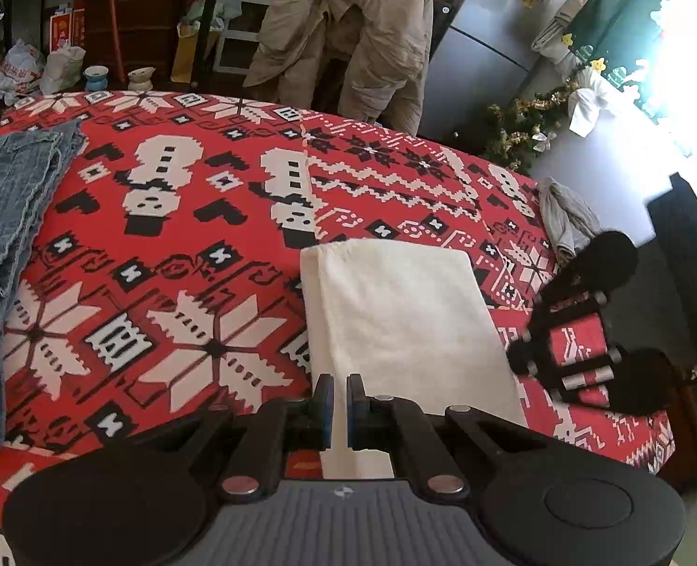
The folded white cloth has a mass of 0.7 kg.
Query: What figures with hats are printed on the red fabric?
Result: Snowmen
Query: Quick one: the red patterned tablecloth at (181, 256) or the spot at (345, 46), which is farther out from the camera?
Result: the spot at (345, 46)
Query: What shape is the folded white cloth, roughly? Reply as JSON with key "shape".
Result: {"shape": "rectangular"}
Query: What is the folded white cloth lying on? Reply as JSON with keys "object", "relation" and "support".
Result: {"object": "folded white cloth", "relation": "on", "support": "red patterned fabric"}
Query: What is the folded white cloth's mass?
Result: 0.7 kg
